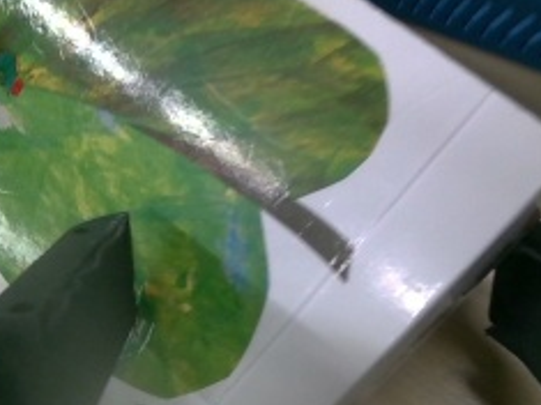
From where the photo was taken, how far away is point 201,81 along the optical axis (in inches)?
3.54

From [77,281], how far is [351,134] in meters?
0.046

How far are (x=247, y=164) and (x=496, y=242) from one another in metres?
0.040

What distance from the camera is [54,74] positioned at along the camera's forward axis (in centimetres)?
12.1

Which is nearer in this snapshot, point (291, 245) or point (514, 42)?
point (291, 245)

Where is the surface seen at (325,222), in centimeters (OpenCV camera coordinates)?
(0.9, 0.3, 7.8)

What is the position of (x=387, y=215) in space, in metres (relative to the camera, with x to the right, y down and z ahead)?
(0.018, 0.002, 0.075)

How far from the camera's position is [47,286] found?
2.52 inches

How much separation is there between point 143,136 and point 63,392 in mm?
51

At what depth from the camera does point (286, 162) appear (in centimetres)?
8.1

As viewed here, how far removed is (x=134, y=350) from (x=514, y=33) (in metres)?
0.131

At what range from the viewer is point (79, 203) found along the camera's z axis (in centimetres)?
10.8

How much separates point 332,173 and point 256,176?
13mm

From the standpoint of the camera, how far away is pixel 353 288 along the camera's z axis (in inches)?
2.97

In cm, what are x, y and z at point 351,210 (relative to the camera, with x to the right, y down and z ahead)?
(1.2, 0.1, 7.7)

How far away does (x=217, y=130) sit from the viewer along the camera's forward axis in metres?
0.087

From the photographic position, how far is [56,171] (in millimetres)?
117

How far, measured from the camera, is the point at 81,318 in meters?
0.068

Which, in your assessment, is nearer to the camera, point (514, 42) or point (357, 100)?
point (357, 100)

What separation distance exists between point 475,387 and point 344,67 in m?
0.077

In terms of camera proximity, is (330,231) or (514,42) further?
(514,42)
